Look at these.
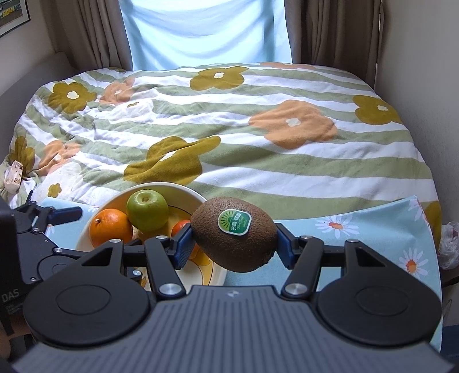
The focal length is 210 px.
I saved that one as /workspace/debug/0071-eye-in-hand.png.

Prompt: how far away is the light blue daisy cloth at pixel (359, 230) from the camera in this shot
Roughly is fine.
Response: approximately 240mm

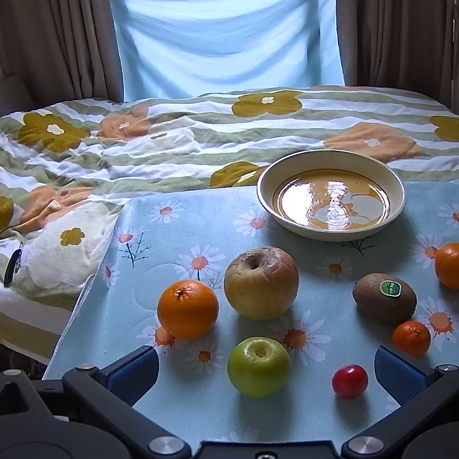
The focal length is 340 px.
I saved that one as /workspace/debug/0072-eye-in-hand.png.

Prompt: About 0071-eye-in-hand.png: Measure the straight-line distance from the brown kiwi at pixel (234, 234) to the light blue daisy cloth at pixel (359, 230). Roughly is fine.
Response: approximately 212mm

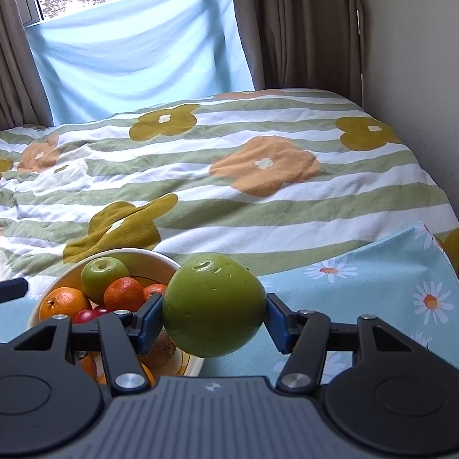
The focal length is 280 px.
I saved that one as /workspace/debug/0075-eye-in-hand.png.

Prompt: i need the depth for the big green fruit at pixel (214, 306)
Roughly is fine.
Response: approximately 114mm

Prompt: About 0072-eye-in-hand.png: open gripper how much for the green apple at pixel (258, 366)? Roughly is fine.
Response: approximately 51mm

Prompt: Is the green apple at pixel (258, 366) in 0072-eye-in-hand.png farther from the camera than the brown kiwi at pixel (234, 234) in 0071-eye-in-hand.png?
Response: yes

